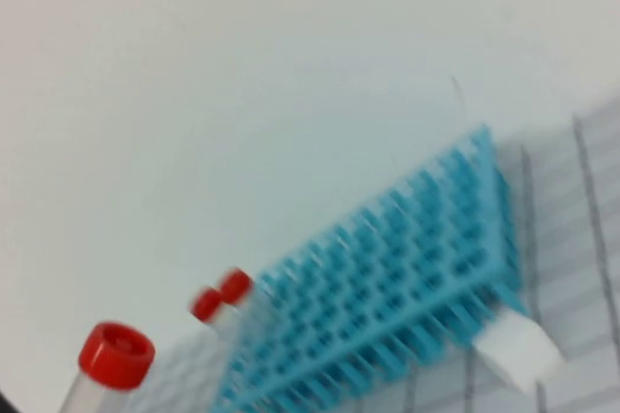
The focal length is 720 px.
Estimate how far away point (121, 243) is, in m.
0.757
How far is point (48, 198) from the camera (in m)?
0.745
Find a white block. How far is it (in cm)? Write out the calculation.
Location: (514, 346)
Edges: (491, 324), (544, 376)
Size in the image = sqrt((544 - 491)**2 + (376 - 324)**2) = 74 px
True size ~ 3.8 cm
Distance = focal length * true size / size in the image = 720 * 3.8 / 74 = 37.0 cm
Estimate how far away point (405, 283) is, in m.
0.458
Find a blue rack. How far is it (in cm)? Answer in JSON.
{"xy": [403, 281], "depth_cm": 46.2}
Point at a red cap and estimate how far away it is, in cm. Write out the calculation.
Location: (236, 285)
Edges: (222, 298), (246, 274)
Size in the image = sqrt((246 - 222)**2 + (298 - 274)**2) = 34 px
True size ~ 2.5 cm
Distance = focal length * true size / size in the image = 720 * 2.5 / 34 = 52.9 cm
